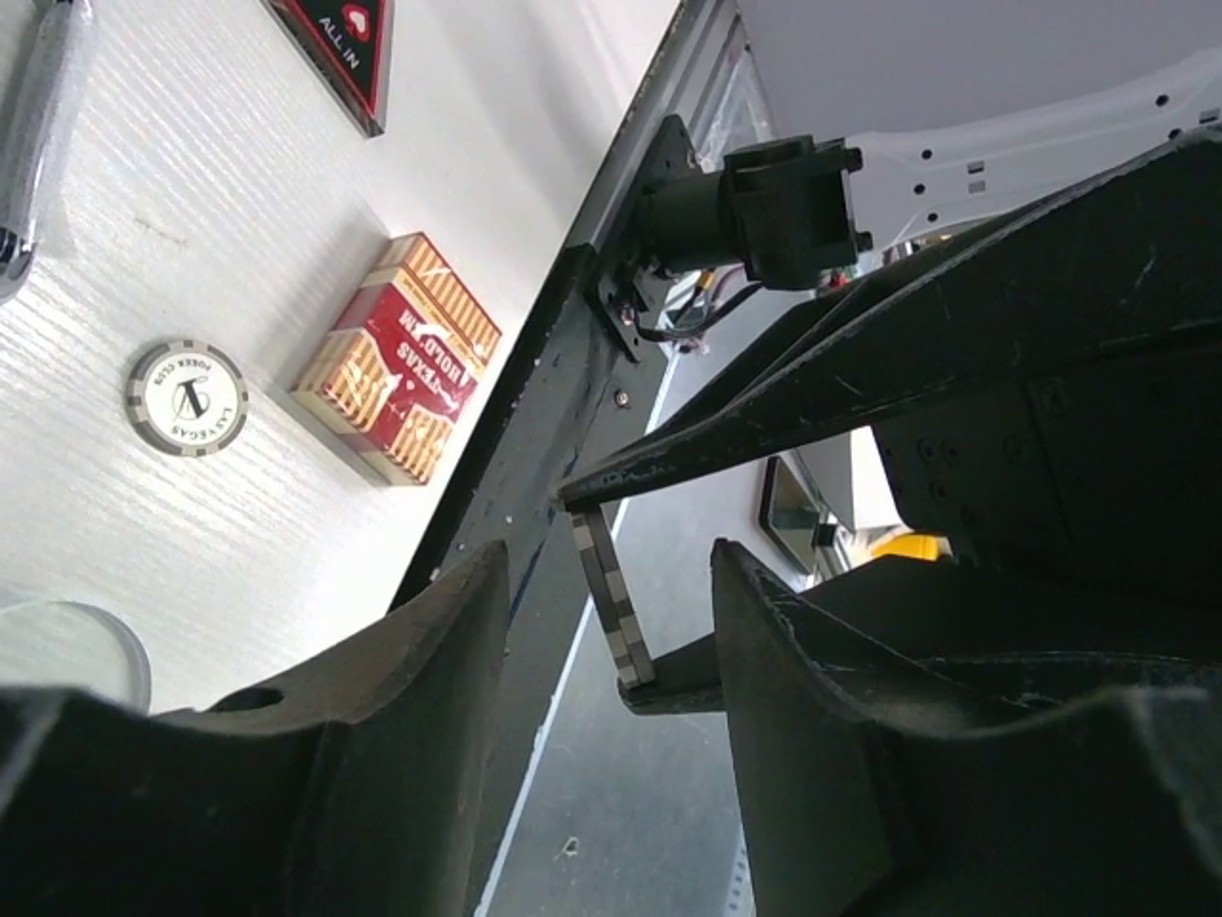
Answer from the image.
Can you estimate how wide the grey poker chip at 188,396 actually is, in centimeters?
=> 4.0 cm.
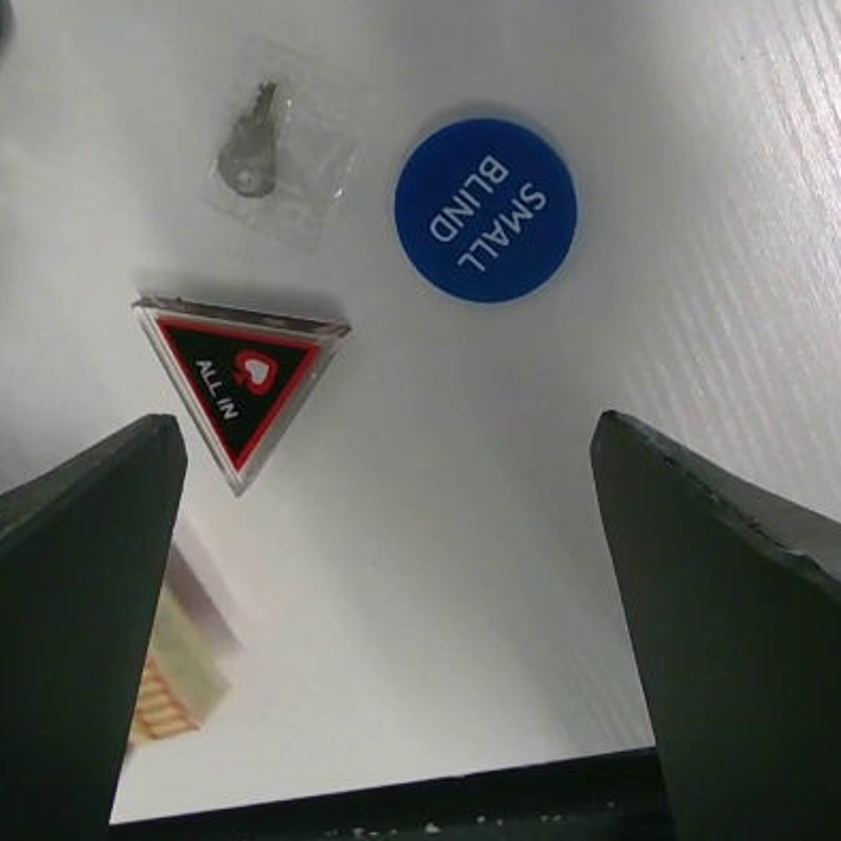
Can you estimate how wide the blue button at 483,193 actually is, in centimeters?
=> 4.8 cm.
